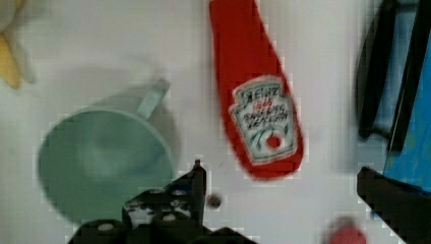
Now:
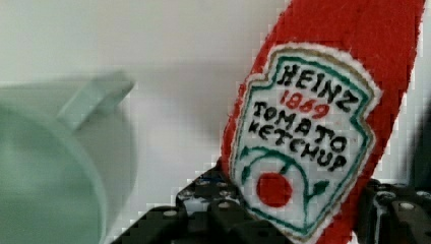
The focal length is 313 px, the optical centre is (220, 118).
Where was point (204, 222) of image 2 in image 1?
on the gripper
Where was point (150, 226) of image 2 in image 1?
on the gripper
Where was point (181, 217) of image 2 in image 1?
on the gripper
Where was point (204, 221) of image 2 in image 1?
on the gripper
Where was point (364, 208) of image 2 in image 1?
on the gripper
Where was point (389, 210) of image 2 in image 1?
on the gripper
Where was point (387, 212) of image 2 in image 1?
on the gripper
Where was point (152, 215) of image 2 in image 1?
on the gripper
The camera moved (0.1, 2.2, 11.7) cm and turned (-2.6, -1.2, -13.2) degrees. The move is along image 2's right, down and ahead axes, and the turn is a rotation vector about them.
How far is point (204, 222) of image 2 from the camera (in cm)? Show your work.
In image 1: it moves with the camera, so can't triangulate
Depth ~ 10.9 cm
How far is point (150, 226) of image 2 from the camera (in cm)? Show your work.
In image 1: it moves with the camera, so can't triangulate
Depth ~ 9.7 cm
